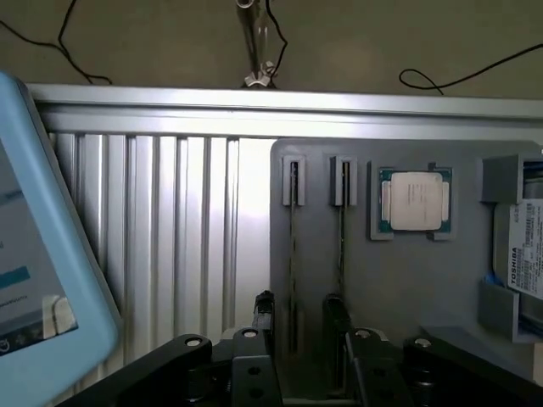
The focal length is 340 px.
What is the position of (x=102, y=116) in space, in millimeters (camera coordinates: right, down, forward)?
(-131, -71, 258)

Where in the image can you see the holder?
(383, 287)

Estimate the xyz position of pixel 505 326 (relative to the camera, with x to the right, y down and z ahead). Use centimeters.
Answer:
(16.0, 8.2, 22.5)

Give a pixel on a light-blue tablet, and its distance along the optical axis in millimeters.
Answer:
[50, 253], 221 millimeters

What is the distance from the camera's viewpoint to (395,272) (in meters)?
0.25

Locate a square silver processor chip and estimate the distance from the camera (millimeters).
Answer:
(413,202), 238 millimeters

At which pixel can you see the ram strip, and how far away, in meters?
(293,247), 0.251 meters

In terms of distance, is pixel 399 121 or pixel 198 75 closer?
pixel 399 121

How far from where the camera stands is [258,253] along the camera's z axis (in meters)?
0.26

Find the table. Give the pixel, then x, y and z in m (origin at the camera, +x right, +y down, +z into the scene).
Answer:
[170,238], at (-0.079, 0.025, 0.263)

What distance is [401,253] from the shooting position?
0.830 ft

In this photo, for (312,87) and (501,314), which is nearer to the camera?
(501,314)

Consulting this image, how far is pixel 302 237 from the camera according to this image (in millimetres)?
253

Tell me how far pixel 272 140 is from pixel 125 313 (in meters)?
0.18

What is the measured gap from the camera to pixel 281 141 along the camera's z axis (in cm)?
25.4

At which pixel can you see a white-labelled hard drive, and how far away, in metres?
[521,253], 0.218 metres

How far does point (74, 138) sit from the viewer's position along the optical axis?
10.20 inches

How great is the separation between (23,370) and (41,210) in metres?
0.11

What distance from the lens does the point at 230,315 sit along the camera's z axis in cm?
26.6

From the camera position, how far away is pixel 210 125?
25.8 centimetres

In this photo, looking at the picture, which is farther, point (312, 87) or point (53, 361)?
point (312, 87)

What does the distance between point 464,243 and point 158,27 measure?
46.53 inches

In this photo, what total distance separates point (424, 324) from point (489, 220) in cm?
9.4
